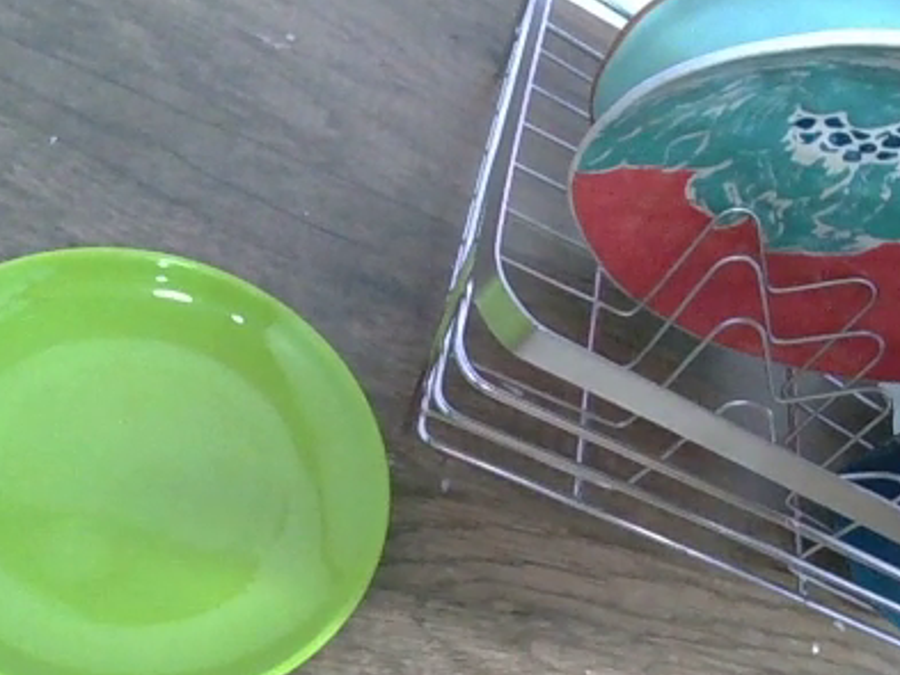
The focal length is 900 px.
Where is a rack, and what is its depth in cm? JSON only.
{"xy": [660, 408], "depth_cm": 25.0}
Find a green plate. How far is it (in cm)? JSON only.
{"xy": [115, 465], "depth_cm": 27.7}
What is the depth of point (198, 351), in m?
0.306
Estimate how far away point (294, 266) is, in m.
0.348
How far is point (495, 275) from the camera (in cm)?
23.5
